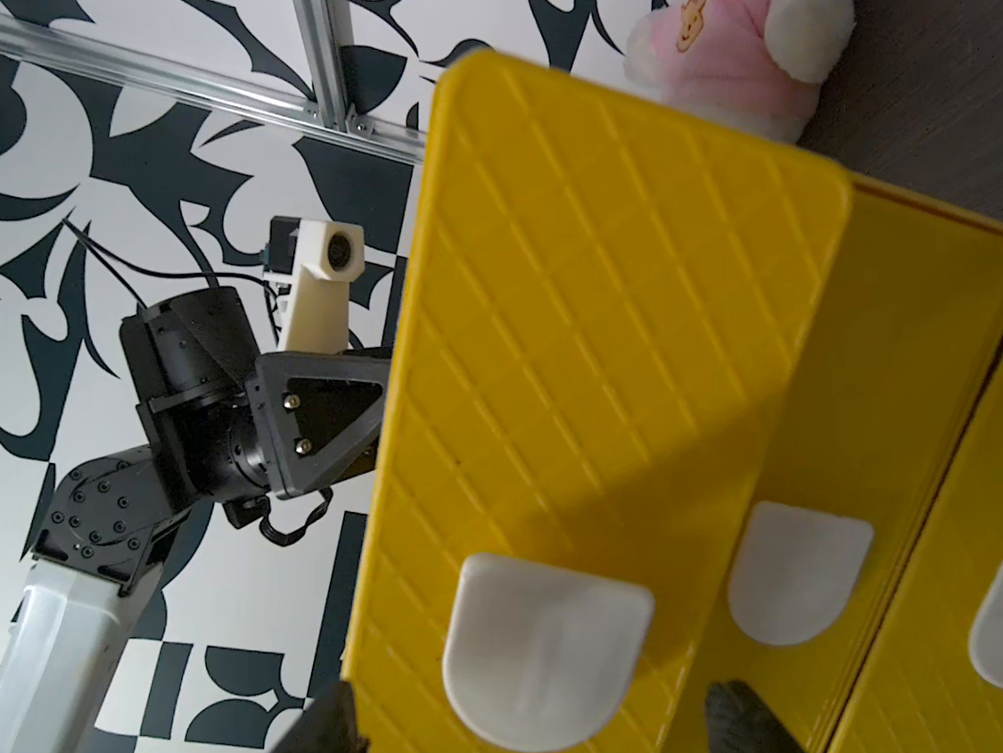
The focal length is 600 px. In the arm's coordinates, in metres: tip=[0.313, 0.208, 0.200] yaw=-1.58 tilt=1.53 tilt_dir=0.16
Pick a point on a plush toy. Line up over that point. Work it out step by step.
Plush toy: pixel (735, 54)
Where the gripper would land: right of the image
Error right in the image ≈ 0.051 m (as if seen from straight overhead; perspective puts the point's pixel left of the landing spot)
Error up in the image ≈ 0.343 m
Image right, in the arm's axes = (cos(yaw), sin(yaw)) = (cos(-1.58), sin(-1.58)) = (-0.009, -1.000)
Image up, in the arm's axes = (-sin(yaw), cos(yaw)) = (1.000, -0.009)
Move = error right * image right + error up * image up = 0.051 * (-0.009, -1.000) + 0.343 * (1.000, -0.009) = (0.343, -0.054) m
Target = tip + move = (0.313, 0.208) + (0.343, -0.054) = (0.656, 0.154) m
Length of the move = sqrt(0.343^2 + (-0.054)^2) = 0.347 m
Lined up before the move (within 0.02 m)? 0.347 >= 0.02, so no
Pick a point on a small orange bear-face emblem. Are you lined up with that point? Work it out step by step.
Small orange bear-face emblem: pixel (694, 6)
Where the gripper would land: right of the image
Error right in the image ≈ 0.062 m (as if seen from straight overhead; perspective puts the point's pixel left of the landing spot)
Error up in the image ≈ 0.394 m
Image right, in the arm's axes = (cos(yaw), sin(yaw)) = (cos(-1.58), sin(-1.58)) = (-0.009, -1.000)
Image up, in the arm's axes = (-sin(yaw), cos(yaw)) = (1.000, -0.009)
Move = error right * image right + error up * image up = 0.062 * (-0.009, -1.000) + 0.394 * (1.000, -0.009) = (0.393, -0.066) m
Target = tip + move = (0.313, 0.208) + (0.393, -0.066) = (0.706, 0.142) m
Length of the move = sqrt(0.393^2 + (-0.066)^2) = 0.399 m
Lined up (within 0.02 m)? 0.399 >= 0.02, so no
